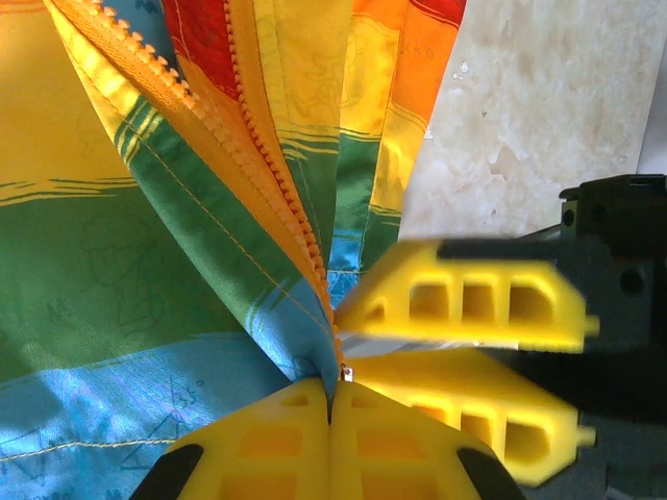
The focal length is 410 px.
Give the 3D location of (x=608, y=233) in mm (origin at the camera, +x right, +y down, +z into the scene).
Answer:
(78, -5, 113)

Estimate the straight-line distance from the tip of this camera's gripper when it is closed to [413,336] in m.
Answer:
0.028

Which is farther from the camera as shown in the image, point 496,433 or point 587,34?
point 587,34

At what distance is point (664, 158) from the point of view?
595 mm

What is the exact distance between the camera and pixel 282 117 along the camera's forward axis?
13.4 cm

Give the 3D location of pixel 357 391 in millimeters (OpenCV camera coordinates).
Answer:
(6, 28, 84)

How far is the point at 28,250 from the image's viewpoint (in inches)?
5.05

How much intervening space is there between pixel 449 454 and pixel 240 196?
0.069 meters

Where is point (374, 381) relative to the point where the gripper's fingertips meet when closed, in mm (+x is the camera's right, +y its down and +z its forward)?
(12, 1, 18)

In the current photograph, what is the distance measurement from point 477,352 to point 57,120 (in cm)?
16.2

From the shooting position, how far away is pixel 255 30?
5.09 inches

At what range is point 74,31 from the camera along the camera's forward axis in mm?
95

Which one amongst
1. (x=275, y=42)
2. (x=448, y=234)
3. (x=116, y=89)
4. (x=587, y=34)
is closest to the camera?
(x=116, y=89)

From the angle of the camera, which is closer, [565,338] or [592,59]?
[565,338]

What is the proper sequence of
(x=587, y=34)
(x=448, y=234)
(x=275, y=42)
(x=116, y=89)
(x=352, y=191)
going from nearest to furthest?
(x=116, y=89)
(x=275, y=42)
(x=352, y=191)
(x=448, y=234)
(x=587, y=34)

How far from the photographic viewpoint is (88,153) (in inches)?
5.36

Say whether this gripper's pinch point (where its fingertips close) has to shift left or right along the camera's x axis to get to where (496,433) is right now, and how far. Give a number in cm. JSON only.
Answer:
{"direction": "right", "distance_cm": 4.2}

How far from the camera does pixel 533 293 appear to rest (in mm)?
102

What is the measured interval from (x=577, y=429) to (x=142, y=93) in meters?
0.131

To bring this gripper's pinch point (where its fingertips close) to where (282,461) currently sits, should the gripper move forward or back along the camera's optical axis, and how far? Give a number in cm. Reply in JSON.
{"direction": "back", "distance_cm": 3.3}

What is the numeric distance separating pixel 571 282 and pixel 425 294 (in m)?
0.035

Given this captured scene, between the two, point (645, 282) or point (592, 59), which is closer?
point (645, 282)

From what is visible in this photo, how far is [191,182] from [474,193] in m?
0.282

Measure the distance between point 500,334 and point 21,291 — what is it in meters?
0.142

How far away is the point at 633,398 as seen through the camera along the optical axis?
0.103 metres

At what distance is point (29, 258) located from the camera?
12.8 cm

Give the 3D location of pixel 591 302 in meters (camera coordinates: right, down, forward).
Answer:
(0.064, 0.012, 0.098)
